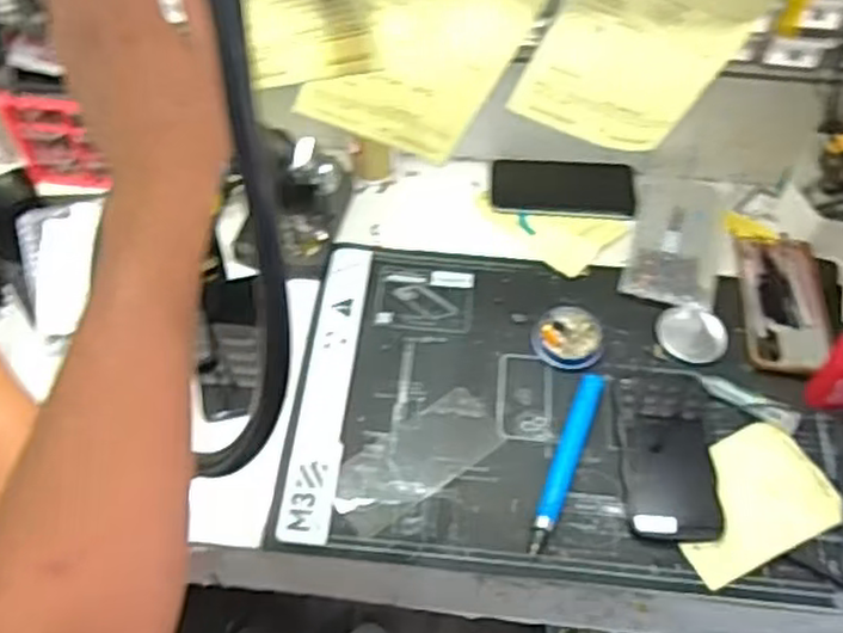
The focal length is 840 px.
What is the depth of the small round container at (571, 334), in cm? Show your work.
Opposite edges: (530, 338), (603, 338)
Physical size parallel to the image plane ≈ 7.1 cm
Size in the image = 603 - 530 = 73 px
Distance = focal length * physical size / size in the image = 840 * 7.1 / 73 = 81.7 cm
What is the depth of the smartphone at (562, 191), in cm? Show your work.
Opposite edges: (490, 183), (634, 191)
Physical size parallel to the image plane ≈ 16.3 cm
Size in the image = sqrt((634 - 490)^2 + (191 - 183)^2) = 144 px
Distance = focal length * physical size / size in the image = 840 * 16.3 / 144 = 95.1 cm
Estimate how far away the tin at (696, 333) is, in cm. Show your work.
Opposite edges: (654, 333), (728, 333)
Physical size parallel to the image plane ≈ 7.2 cm
Size in the image = 728 - 654 = 74 px
Distance = focal length * physical size / size in the image = 840 * 7.2 / 74 = 81.7 cm
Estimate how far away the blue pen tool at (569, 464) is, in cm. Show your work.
Opposite edges: (596, 374), (531, 555)
Physical size parallel to the image plane ≈ 17.1 cm
Size in the image = sqrt((596 - 531)^2 + (555 - 374)^2) = 192 px
Distance = focal length * physical size / size in the image = 840 * 17.1 / 192 = 74.8 cm
